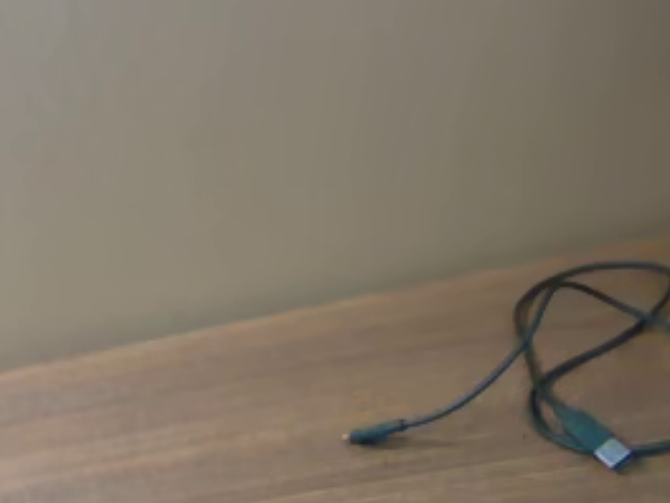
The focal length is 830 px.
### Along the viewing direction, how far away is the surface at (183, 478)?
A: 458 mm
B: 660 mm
A

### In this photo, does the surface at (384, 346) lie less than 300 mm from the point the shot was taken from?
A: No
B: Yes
A

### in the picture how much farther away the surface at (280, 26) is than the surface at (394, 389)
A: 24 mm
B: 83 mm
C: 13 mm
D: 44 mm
B

